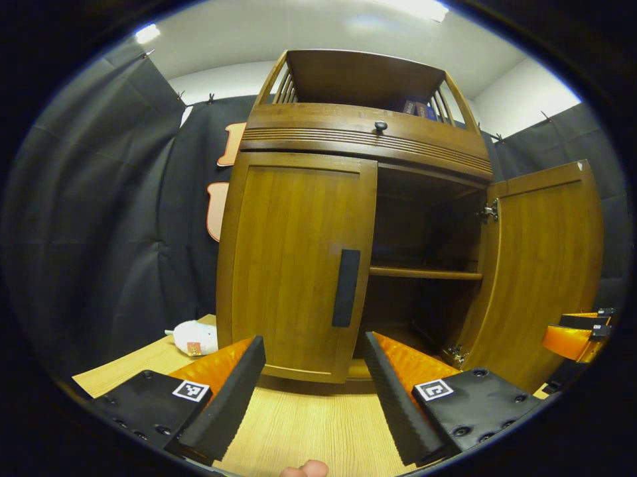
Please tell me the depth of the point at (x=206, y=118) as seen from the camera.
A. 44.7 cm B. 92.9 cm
B. 92.9 cm
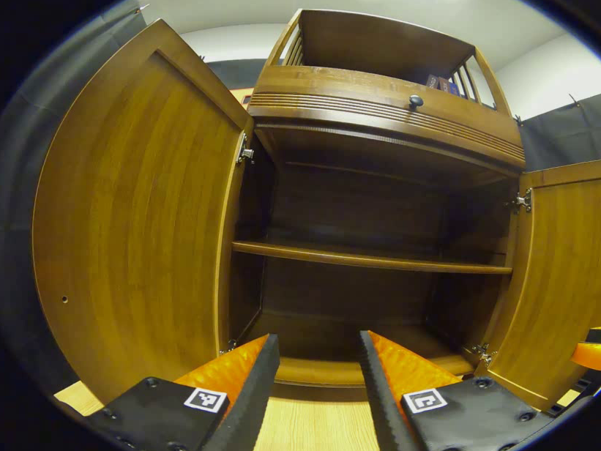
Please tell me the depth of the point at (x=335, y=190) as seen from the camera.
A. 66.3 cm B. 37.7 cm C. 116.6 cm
A. 66.3 cm
